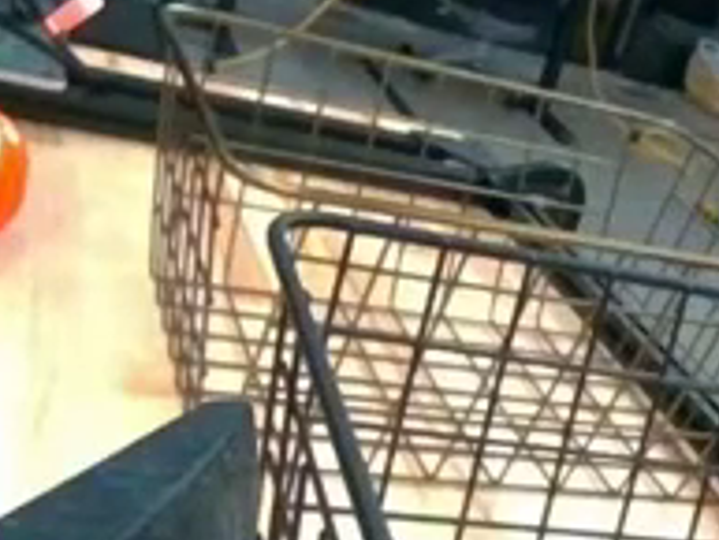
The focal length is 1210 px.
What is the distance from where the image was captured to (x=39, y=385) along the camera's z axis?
1.529 ft

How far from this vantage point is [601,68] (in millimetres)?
5118

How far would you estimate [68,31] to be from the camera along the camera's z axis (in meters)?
0.852

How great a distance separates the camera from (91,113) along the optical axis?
28.99 inches

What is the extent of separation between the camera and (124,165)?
700mm

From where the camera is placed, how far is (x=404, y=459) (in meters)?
0.485

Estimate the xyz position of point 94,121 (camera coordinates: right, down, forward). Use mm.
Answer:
(-151, -87, 737)

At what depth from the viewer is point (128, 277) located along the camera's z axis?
1.871 ft

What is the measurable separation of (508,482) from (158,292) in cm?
18.3

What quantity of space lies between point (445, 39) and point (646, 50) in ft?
3.301

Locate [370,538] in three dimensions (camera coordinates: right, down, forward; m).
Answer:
(0.003, 0.045, 0.208)

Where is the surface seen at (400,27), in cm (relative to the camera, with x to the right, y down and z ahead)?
(16.8, -92.1, 463.3)

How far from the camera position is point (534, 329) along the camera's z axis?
0.651m

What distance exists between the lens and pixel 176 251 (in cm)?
54.7
